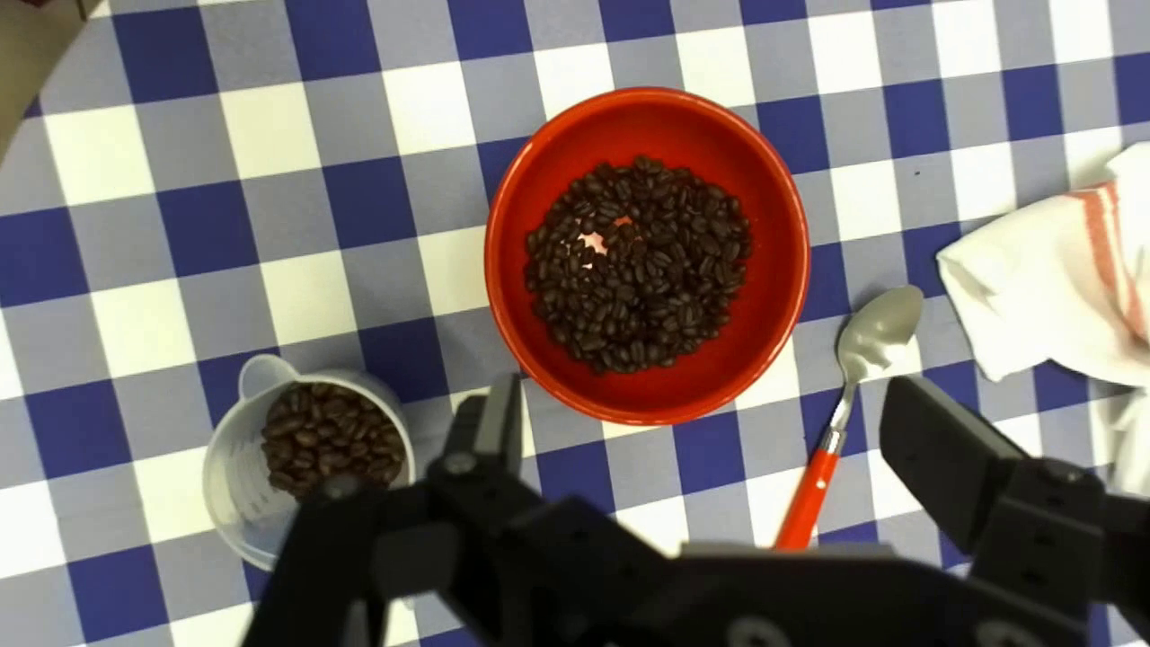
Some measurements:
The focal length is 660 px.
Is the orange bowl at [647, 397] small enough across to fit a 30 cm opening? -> yes
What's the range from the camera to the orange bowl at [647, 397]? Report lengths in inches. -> I'd estimate 13.8 in.
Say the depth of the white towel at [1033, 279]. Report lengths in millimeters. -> 403 mm or so.
